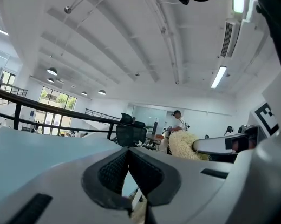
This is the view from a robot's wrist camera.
**Question:** What's the 3D distance the spot at (195, 118) to the sponge near (185, 145)? Measure in feet. Round it.
**Answer:** 14 ft

**Question:** the depth at the spot at (100, 33)? Measure in feet. Round it.
**Answer:** 6 ft

**Question:** Distance of the spot at (133, 47) from the lens? Measure in feet. Round it.
**Answer:** 8 ft

**Question:** Of the spot at (189, 57) and the sponge near (185, 145), which has the smaller depth?
**Answer:** The sponge near (185, 145)

